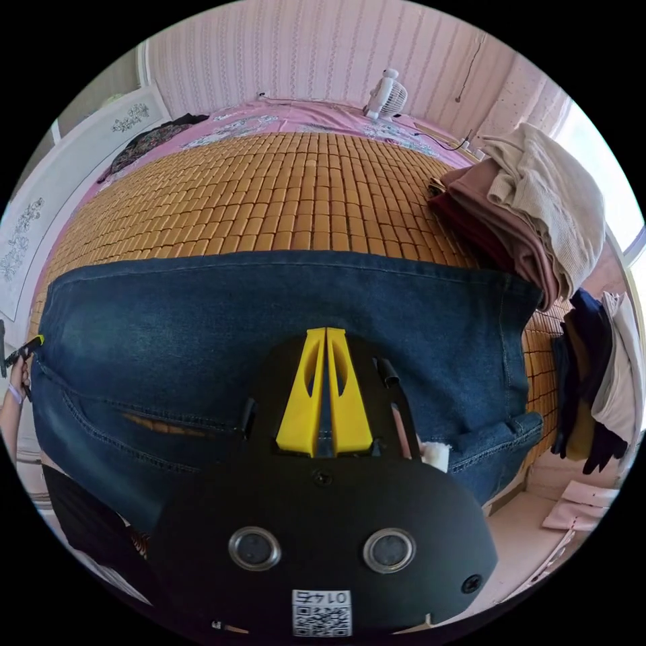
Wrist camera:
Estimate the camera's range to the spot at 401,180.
309mm
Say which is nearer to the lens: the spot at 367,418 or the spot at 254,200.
The spot at 367,418
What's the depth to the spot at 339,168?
296mm
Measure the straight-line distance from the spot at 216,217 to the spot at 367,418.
330mm
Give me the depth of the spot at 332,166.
298mm
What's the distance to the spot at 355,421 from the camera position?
66mm
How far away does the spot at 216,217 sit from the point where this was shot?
237mm
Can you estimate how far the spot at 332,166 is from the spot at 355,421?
434mm
